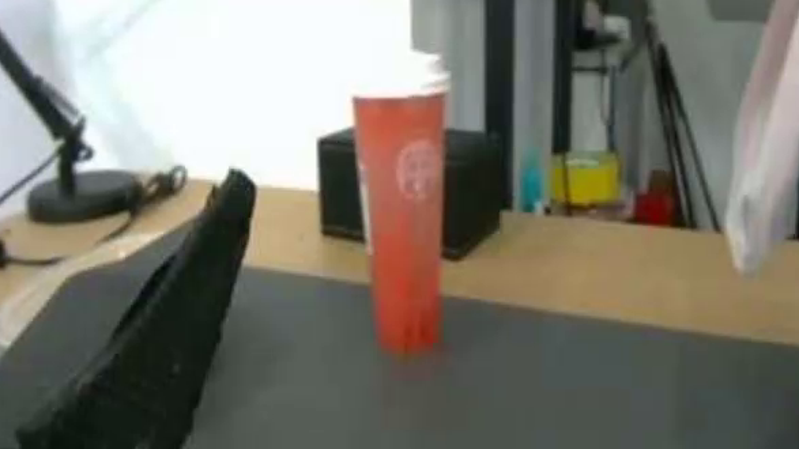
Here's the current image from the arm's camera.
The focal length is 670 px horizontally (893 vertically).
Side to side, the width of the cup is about 6.8 cm.
